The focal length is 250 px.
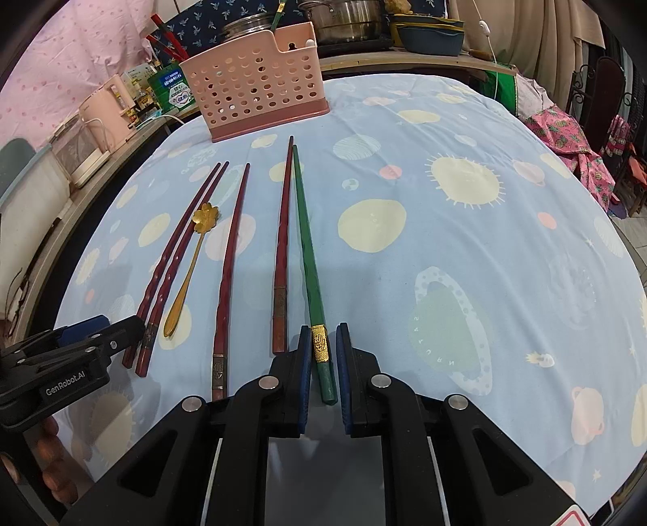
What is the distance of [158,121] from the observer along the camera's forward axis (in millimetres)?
499

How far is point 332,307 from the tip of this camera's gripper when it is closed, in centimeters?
1.8

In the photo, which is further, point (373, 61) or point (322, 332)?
point (373, 61)

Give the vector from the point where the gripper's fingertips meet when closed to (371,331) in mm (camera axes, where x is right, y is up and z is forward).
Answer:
(22, 6, -7)

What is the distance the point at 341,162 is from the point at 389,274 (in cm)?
12.5

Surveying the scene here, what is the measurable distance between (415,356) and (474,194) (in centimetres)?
13.2

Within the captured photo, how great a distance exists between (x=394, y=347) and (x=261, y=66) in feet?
1.124

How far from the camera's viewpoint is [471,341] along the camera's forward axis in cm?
10.7

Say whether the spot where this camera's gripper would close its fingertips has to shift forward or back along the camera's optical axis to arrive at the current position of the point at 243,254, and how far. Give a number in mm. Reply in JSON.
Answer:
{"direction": "forward", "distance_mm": 40}

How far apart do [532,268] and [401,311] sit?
94mm

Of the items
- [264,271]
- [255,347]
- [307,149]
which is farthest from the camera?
[307,149]

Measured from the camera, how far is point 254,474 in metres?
0.040

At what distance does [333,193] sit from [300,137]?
0.400ft

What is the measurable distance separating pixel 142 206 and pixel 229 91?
19.6cm

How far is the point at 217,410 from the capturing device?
0.214 feet

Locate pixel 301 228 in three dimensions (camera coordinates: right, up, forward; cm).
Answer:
(-1.6, 3.0, 17.0)

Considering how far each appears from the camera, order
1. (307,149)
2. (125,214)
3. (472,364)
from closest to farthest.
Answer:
(472,364)
(307,149)
(125,214)

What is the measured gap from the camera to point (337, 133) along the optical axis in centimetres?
24.5

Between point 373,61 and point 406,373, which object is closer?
point 406,373

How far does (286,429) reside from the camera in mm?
62

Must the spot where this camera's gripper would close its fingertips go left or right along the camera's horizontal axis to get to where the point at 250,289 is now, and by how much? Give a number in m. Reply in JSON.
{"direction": "left", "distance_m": 0.047}

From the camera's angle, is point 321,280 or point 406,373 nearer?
point 406,373

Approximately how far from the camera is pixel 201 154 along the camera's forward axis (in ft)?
0.982

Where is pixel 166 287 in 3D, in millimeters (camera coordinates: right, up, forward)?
(-122, -12, 165)

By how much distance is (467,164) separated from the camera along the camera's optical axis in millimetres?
180

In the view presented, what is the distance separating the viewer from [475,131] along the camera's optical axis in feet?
0.701

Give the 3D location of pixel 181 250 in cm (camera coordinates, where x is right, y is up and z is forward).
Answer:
(-12.1, 1.8, 18.6)
